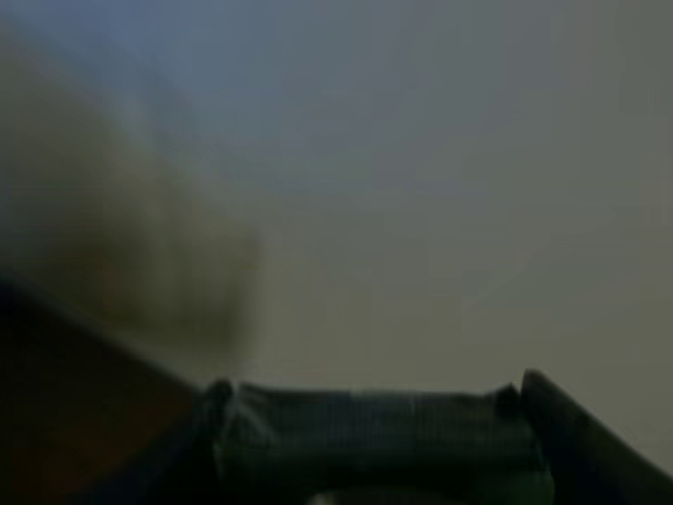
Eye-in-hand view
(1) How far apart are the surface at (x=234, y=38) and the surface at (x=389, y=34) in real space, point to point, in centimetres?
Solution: Around 4.9cm.
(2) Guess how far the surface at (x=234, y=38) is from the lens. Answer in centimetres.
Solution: Around 14.6cm.
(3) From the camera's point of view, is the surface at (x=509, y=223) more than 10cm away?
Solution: Yes.
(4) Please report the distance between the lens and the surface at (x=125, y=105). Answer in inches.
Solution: Around 6.4in.
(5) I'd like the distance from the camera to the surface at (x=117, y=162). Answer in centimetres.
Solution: Around 17.8cm.
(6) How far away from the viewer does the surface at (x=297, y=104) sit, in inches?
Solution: Around 6.3in.
